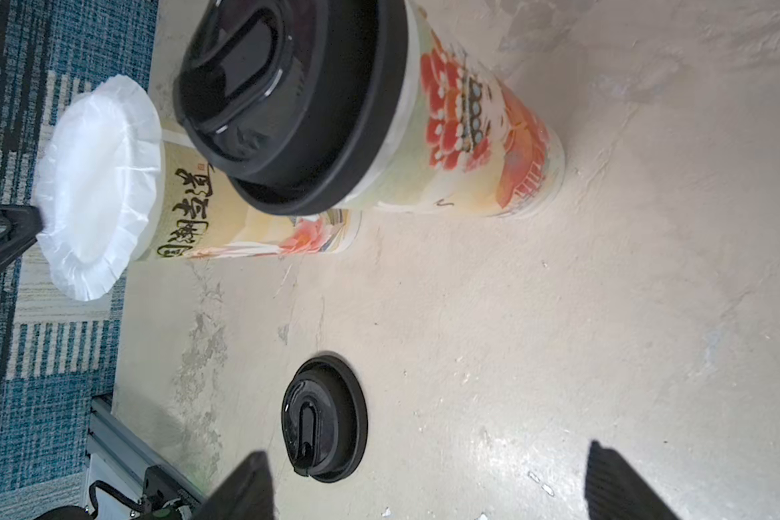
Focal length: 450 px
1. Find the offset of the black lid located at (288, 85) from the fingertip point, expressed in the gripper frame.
left by 4.1 cm, up by 6.4 cm and forward by 6.8 cm
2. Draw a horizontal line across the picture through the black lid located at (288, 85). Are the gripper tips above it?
no
